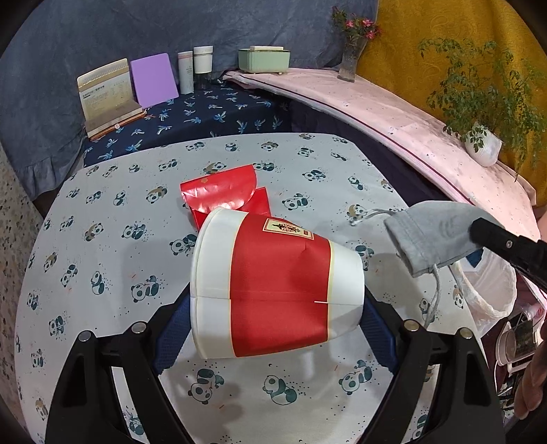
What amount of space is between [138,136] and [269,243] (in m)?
0.56

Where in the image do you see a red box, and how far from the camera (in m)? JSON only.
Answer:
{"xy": [223, 196], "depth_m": 0.233}

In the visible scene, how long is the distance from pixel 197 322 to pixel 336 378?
147 millimetres

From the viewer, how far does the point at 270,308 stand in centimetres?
9.4

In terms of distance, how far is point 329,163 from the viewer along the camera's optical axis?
366 millimetres

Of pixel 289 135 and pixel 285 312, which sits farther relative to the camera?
pixel 289 135

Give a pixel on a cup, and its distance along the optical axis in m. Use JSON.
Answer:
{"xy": [276, 286], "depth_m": 0.097}

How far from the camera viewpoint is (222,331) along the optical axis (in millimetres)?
91

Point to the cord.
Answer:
(435, 297)

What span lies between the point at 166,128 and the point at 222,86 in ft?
1.50

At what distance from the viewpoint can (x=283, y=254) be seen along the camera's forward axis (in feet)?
0.34

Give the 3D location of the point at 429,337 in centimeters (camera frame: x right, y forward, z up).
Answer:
(6.1, 5.8, -4.5)

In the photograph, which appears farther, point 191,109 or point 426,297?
point 191,109

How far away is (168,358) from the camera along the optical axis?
0.218ft

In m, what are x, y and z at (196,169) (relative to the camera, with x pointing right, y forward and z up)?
(-0.126, 0.326, 0.085)

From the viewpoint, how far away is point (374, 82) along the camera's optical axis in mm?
934

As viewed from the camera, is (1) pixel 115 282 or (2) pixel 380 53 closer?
(1) pixel 115 282

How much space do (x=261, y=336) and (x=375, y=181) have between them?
340 mm

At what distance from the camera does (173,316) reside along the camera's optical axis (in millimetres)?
80

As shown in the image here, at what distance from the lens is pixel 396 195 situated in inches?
12.96
